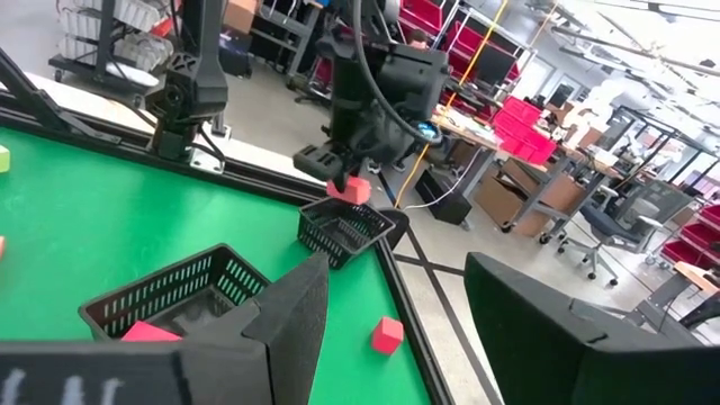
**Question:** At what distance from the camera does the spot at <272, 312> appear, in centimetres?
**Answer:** 6.7

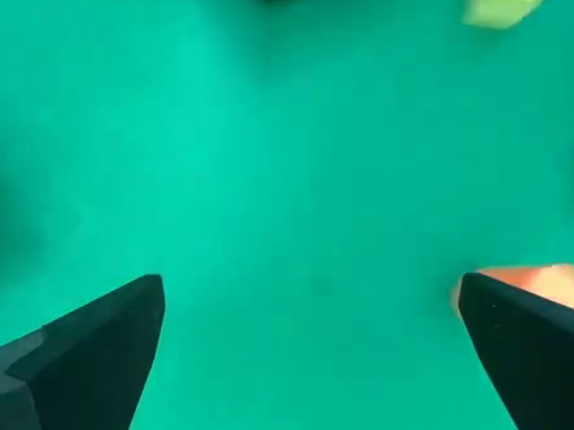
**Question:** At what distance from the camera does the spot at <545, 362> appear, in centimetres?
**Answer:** 7.8

